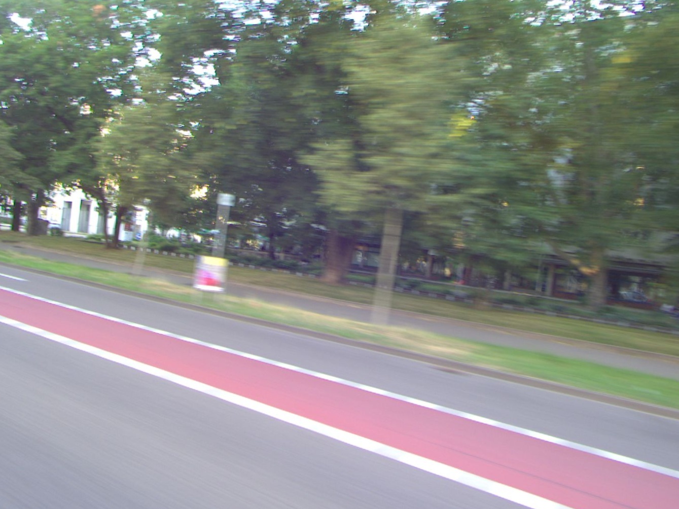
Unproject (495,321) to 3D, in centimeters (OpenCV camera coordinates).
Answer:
(468, 193, 1530)

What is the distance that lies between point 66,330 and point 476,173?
11288 millimetres

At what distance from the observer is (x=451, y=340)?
11941 mm

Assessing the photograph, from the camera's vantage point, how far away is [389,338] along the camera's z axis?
10.9m

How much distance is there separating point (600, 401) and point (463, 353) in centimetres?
276

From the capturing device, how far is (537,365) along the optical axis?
9.32 metres

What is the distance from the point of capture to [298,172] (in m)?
19.1

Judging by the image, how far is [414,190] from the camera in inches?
480

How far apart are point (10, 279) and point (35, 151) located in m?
12.9

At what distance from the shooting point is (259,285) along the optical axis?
1921 centimetres

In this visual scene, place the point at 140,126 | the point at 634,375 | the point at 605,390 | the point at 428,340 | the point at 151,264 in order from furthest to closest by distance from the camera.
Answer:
the point at 151,264 > the point at 140,126 > the point at 428,340 > the point at 634,375 > the point at 605,390

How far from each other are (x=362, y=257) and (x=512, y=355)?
47.1m

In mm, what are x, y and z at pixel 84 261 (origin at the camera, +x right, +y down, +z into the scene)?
(-11837, 327, 22589)

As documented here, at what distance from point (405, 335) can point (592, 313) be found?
1895 cm

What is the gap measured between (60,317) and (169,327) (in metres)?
1.91

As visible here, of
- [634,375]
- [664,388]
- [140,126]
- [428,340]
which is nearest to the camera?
[664,388]

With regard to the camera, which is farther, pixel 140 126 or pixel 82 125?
pixel 82 125

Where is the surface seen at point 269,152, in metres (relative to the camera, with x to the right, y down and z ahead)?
(-2.42, -3.39, 17.20)

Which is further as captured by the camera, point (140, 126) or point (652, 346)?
point (140, 126)

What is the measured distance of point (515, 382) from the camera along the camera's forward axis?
340 inches

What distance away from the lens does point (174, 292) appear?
15.0 metres

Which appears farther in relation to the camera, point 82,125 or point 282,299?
point 82,125

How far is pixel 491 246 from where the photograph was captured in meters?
15.5
